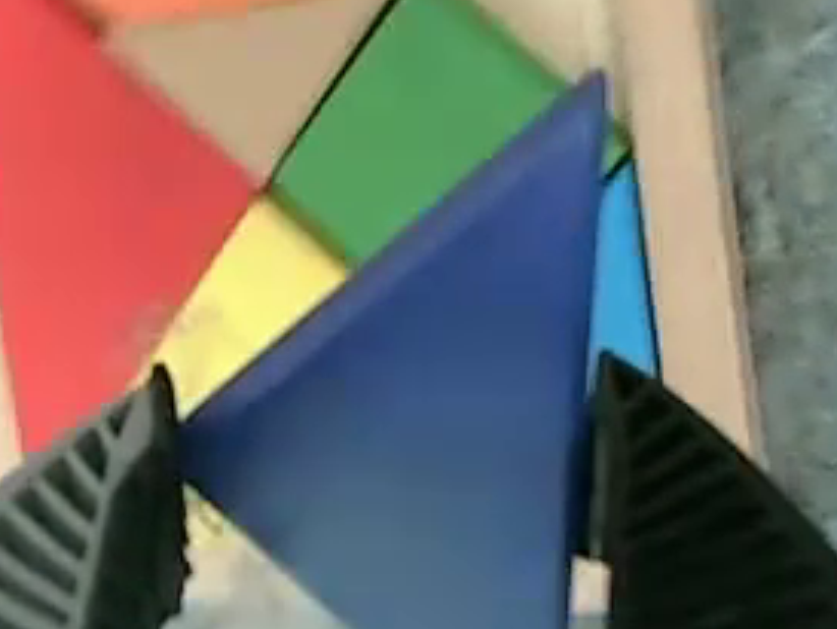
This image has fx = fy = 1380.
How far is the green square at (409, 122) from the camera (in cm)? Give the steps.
Physical span ≈ 3.8 cm
Edge pixels: (314, 232), (495, 25)
Span in the image = √((495 - 314)² + (232 - 25)²) = 275 px
Distance = focal length × physical span / span in the image = 1380 × 3.8 / 275 = 19.1 cm
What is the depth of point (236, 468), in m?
0.118
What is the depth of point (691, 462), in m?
0.108
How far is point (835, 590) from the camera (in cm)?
9.3
